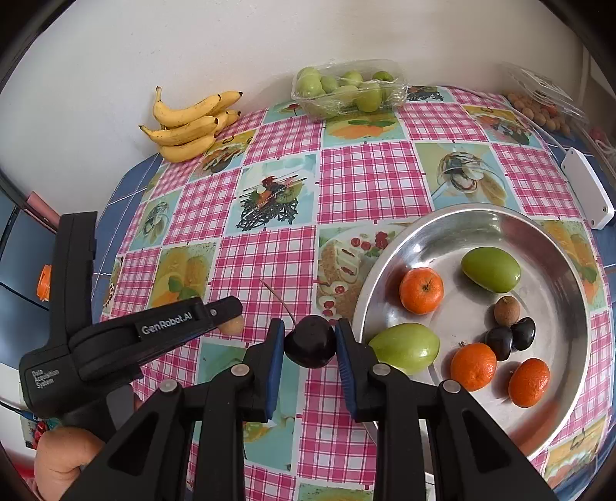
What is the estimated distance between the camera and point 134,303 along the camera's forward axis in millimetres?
293

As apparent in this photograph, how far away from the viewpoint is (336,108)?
299 mm

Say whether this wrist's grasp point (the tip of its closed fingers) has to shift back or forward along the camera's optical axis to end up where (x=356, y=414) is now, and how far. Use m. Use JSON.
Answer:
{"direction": "back", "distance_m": 0.063}

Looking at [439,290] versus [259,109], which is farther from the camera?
[259,109]

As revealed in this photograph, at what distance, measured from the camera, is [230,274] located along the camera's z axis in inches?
10.08

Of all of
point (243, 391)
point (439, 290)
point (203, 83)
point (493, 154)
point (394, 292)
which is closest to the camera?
point (243, 391)

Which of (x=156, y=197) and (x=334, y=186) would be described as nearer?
(x=334, y=186)

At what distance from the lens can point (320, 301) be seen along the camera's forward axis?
0.213 metres

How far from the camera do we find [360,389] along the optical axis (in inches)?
2.89

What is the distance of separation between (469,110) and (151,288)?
22.90 inches

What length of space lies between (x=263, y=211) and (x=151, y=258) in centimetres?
20.6

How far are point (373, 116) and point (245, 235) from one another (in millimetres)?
263

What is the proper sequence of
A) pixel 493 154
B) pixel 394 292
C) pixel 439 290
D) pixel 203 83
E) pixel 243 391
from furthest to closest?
pixel 203 83, pixel 493 154, pixel 394 292, pixel 439 290, pixel 243 391

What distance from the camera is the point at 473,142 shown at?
0.230 m

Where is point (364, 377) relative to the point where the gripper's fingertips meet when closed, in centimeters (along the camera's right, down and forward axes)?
(2.0, 0.5, -5.0)

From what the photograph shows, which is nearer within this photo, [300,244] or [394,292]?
[394,292]

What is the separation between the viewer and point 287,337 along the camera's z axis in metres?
0.121

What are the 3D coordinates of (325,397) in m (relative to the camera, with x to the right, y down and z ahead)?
(0.015, 0.110, 0.174)

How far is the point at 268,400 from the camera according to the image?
0.229 feet

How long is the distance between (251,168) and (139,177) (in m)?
0.429

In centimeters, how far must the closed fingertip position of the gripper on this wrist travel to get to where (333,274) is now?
9.8

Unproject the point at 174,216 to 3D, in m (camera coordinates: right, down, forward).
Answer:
(-0.219, -0.081, 0.344)

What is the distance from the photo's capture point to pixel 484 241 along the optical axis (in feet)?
0.577

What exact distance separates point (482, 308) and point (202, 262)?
1.018 ft

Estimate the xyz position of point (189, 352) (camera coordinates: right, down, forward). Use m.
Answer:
(-0.132, 0.099, 0.230)

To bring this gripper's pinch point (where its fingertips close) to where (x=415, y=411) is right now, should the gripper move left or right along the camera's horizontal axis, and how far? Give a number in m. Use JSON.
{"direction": "right", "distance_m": 0.032}

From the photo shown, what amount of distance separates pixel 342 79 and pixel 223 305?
1.354ft
